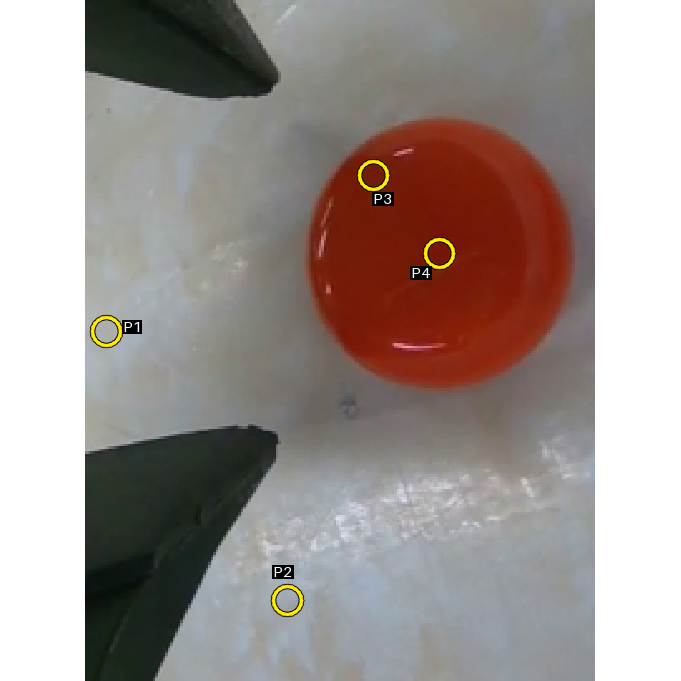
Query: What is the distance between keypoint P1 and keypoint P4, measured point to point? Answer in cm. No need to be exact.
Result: 9 centimetres
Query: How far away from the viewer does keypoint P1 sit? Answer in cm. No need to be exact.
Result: 18 centimetres
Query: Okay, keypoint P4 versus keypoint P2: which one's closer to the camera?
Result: keypoint P4
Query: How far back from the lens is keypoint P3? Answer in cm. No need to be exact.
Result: 13 centimetres
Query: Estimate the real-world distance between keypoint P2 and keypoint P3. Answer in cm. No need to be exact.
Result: 9 centimetres
